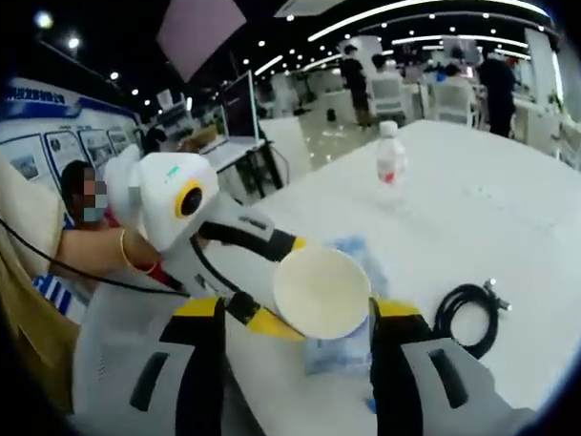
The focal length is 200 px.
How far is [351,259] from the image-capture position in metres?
0.148

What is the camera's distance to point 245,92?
563 mm

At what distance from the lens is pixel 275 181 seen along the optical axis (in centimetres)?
92.7

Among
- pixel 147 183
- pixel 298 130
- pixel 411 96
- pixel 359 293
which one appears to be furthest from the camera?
pixel 411 96

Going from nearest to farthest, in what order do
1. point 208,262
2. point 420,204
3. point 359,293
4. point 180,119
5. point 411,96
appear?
1. point 359,293
2. point 208,262
3. point 420,204
4. point 411,96
5. point 180,119

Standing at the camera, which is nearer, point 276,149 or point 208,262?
point 208,262

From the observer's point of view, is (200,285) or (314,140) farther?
(314,140)

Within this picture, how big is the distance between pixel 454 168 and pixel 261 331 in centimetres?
60.2

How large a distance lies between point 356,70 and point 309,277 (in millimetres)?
3728

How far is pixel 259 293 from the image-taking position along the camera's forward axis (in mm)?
326

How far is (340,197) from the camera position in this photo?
48.3cm

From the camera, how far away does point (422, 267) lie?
0.256 m

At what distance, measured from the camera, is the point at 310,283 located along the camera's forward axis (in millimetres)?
136

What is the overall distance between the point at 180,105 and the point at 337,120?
3621 mm

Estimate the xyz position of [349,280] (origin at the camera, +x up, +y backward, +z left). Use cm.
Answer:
(-4.6, -13.9, -4.3)

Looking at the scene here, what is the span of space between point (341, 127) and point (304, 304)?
4427 millimetres

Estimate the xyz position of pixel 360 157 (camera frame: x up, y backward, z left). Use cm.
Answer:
(20.4, -64.0, -23.7)

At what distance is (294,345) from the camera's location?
0.232 m

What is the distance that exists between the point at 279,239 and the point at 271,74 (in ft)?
17.140

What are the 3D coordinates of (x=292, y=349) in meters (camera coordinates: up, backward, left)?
(-0.175, -0.228, -0.001)

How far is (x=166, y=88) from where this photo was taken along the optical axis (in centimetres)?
313.5

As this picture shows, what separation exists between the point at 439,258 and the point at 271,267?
295 mm
